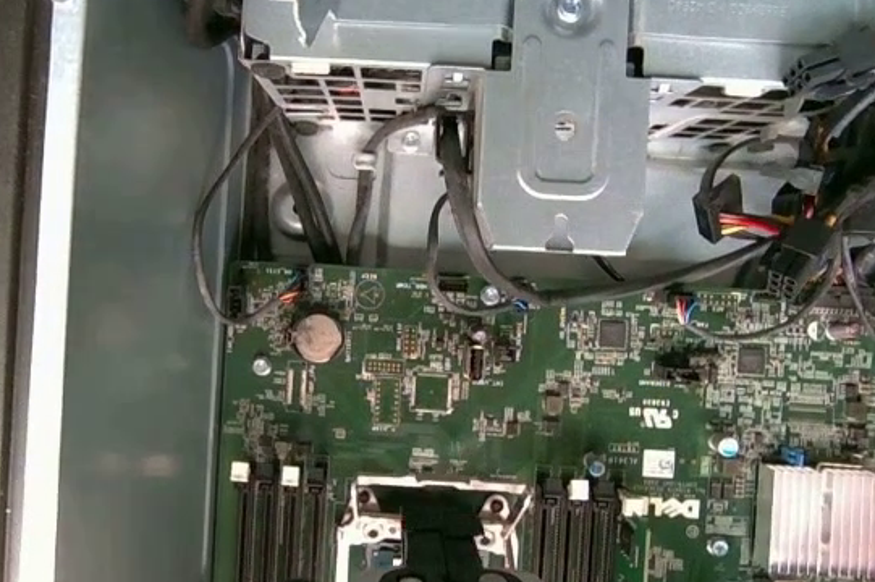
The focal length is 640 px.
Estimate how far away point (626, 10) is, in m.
0.19
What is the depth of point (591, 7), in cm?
18.6
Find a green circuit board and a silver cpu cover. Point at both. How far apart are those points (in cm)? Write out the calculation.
Green circuit board: pixel (568, 388), depth ≈ 26.6 cm
Silver cpu cover: pixel (820, 518), depth ≈ 25.4 cm
Difference across the image ≈ 11.1 cm
Depth difference = 26.6 − 25.4 = 1.2 cm
Straight-line distance = √(difference across the image² + depth difference²) = √(11.1² + 1.2²) = 11.2 cm
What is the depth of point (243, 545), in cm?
26.9
